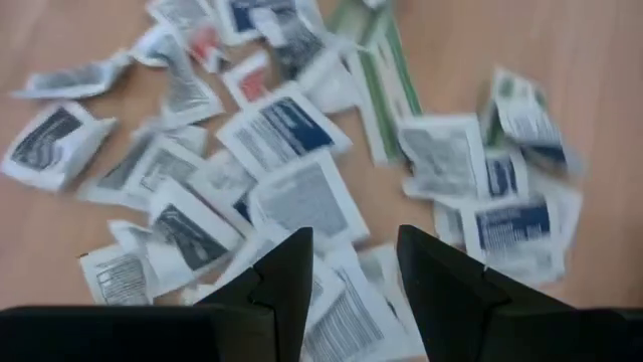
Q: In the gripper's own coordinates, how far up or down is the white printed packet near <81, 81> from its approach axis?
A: Up: 4.5 cm.
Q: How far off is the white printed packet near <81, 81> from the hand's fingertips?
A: 17.6 cm.
